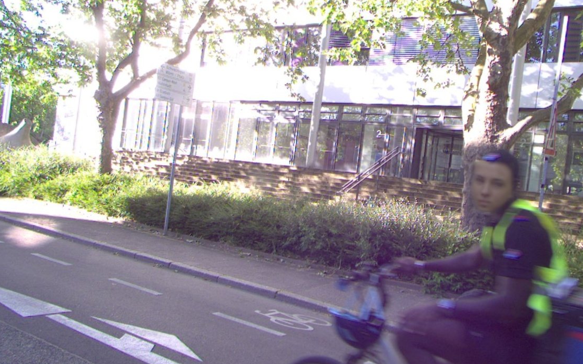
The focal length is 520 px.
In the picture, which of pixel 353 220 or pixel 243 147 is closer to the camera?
pixel 353 220

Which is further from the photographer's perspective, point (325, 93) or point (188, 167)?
point (325, 93)

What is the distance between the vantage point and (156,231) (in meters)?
11.9

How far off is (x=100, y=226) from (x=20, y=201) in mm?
4258

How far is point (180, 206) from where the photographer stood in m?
12.0

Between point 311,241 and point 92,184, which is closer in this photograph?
point 311,241

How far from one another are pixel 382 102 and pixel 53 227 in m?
15.6

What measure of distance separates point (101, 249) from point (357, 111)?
70.2ft

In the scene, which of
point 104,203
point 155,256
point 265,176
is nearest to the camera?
point 155,256

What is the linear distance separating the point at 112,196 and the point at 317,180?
26.4 ft

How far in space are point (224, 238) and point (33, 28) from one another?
53.6ft

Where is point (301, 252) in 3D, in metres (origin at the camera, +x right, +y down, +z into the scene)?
(0.20, 1.29, 9.83)

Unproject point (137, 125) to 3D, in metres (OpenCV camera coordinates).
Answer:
(-9.53, -3.37, 32.91)

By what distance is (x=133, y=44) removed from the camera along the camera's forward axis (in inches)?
630

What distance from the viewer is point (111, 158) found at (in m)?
14.4

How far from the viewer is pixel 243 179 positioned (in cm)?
2035

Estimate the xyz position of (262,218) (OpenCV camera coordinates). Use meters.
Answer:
(-0.59, 0.74, 10.75)

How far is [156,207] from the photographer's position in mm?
12164

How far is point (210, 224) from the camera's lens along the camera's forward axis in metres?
11.1

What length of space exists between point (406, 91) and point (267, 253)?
47.2 feet

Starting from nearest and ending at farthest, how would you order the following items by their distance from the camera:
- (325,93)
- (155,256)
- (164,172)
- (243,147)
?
1. (155,256)
2. (164,172)
3. (325,93)
4. (243,147)

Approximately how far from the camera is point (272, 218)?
10828 millimetres

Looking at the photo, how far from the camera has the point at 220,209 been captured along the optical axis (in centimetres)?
1205
